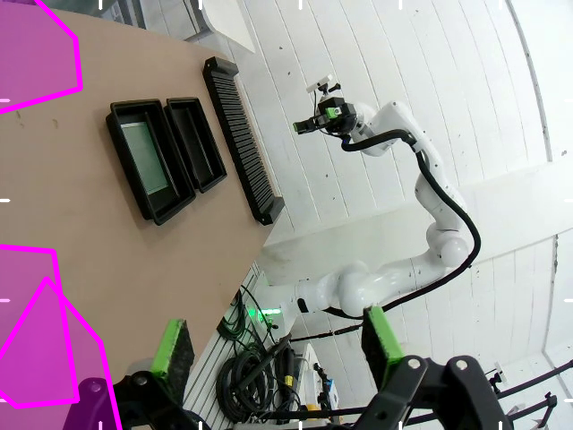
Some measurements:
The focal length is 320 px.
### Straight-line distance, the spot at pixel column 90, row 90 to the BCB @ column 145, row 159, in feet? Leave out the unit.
0.5

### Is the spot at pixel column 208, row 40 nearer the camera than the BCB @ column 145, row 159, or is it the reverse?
BCB @ column 145, row 159

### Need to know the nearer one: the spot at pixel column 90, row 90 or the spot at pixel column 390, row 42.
spot at pixel column 90, row 90

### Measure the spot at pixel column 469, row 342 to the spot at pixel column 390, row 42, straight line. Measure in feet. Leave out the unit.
8.0

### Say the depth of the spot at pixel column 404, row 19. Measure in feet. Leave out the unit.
5.3

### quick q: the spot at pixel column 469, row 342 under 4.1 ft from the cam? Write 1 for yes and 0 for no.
0

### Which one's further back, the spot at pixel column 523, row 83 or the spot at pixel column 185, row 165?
spot at pixel column 523, row 83

